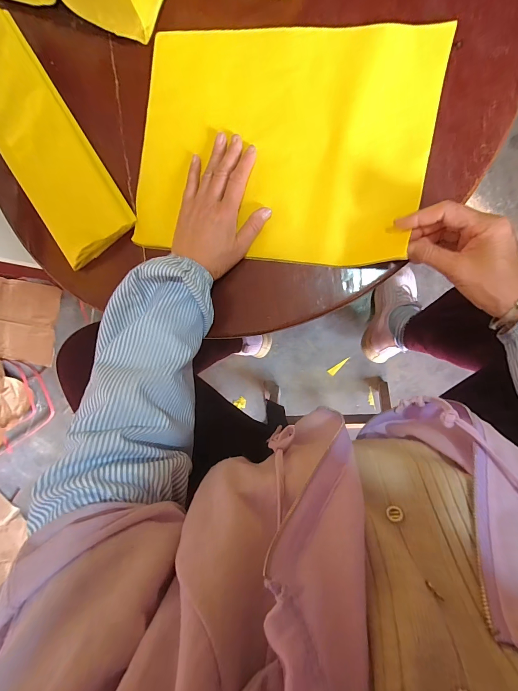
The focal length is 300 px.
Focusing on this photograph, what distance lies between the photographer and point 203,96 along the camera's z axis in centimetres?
38.1

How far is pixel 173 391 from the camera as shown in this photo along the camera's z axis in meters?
0.307

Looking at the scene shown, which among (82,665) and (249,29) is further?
(249,29)

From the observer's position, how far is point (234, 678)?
5.24 inches

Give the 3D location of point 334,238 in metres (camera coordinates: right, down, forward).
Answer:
(0.093, -0.131, 0.374)

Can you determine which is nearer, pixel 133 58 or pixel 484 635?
pixel 484 635

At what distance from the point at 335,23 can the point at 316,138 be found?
5.11 inches

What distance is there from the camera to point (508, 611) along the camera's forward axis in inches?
6.27

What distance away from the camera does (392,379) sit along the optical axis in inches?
34.91

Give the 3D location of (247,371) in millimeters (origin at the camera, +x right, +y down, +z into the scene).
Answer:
(-34, 77, 921)

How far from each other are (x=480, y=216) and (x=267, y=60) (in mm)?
307

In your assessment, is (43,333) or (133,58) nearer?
(133,58)

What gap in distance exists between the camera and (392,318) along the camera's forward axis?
2.313ft

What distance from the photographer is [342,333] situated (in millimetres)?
884

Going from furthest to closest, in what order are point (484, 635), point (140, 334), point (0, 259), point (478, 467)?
1. point (0, 259)
2. point (140, 334)
3. point (478, 467)
4. point (484, 635)

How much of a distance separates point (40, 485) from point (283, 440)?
0.614ft

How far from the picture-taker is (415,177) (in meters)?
0.351

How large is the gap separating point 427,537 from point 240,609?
0.418 ft

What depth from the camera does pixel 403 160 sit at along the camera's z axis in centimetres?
35.3

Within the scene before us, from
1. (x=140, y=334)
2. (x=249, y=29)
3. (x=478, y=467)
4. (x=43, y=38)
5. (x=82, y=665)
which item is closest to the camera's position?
(x=82, y=665)

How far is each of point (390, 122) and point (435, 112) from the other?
1.95 inches

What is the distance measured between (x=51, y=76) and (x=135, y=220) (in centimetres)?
24.1

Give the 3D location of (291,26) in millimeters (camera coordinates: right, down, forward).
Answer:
(39, -383, 366)
